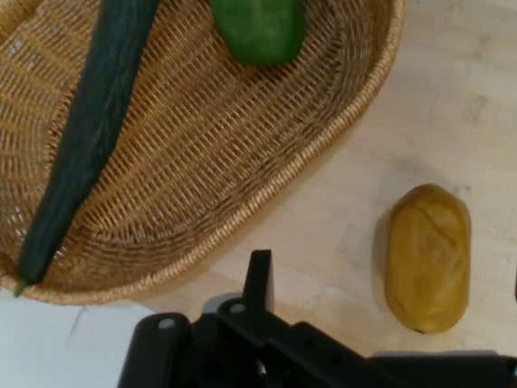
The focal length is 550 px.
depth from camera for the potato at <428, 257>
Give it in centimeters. 32.4
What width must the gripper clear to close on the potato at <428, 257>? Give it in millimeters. 49
